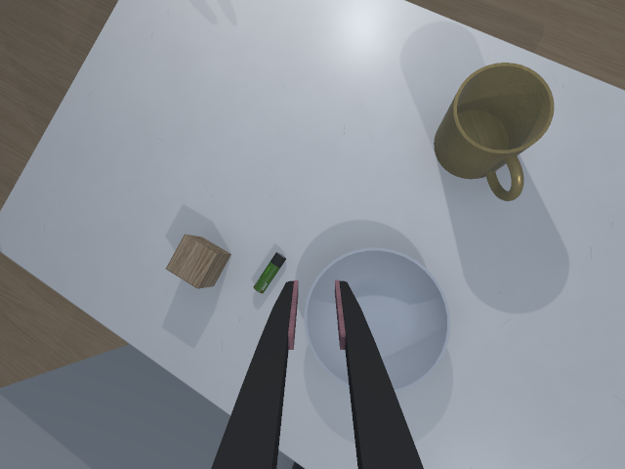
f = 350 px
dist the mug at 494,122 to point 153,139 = 16.5 inches
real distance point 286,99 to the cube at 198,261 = 8.8 inches
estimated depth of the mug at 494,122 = 15.3 inches
